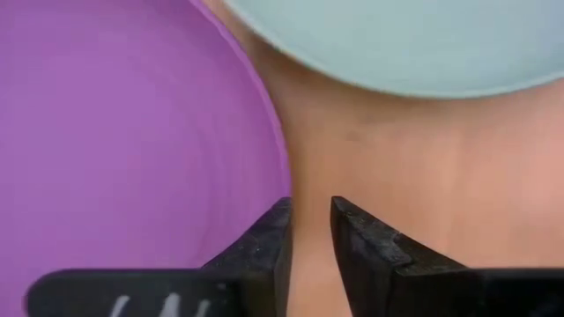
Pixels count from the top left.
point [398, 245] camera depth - 7 cm
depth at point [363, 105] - 13 cm
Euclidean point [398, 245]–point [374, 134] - 7 cm
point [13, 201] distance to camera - 14 cm
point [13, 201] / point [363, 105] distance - 17 cm
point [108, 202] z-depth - 13 cm
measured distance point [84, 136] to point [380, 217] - 14 cm
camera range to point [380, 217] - 13 cm
